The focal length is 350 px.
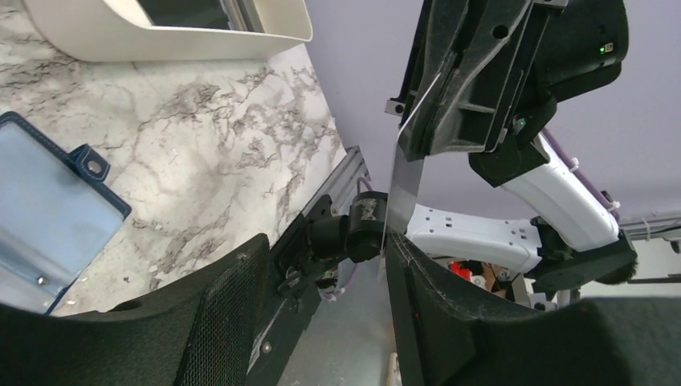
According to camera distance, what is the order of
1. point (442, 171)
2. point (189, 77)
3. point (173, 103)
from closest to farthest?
point (173, 103) < point (189, 77) < point (442, 171)

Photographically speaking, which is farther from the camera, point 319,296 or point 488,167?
point 319,296

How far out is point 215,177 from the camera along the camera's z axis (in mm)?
393

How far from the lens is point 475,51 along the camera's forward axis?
6.71 inches

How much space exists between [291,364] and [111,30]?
0.40 metres

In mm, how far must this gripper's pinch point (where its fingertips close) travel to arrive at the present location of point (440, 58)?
106

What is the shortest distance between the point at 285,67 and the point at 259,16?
0.284 feet

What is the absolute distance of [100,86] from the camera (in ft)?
0.96

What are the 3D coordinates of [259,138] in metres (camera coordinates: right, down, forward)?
(-0.116, -0.081, 0.481)

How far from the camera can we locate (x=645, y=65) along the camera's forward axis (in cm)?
54.4

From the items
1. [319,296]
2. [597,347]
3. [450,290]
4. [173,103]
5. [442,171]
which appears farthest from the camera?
[442,171]

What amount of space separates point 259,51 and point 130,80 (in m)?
0.18

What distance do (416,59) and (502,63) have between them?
57 mm

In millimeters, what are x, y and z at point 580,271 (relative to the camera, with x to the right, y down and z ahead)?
(303, 94, 441)

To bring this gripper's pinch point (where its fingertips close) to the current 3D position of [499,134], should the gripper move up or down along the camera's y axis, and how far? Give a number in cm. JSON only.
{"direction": "up", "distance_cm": 5.6}

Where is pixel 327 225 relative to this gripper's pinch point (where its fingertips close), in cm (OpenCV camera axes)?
(-1.7, 2.2, 35.9)

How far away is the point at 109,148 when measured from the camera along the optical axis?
289 millimetres

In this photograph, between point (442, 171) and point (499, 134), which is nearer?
point (499, 134)

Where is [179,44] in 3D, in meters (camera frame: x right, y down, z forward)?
(-0.151, -0.140, 0.317)

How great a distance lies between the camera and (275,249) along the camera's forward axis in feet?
1.52

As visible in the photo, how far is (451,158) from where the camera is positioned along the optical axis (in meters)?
0.72

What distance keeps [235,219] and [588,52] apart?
0.36m

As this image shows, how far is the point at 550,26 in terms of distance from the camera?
0.794 feet

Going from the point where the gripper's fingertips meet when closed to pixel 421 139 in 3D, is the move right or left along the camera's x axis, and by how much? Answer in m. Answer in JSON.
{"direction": "right", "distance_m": 0.042}

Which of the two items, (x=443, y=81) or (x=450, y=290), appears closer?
(x=450, y=290)

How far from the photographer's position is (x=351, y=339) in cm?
60.7

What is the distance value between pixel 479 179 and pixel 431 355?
2.339 ft
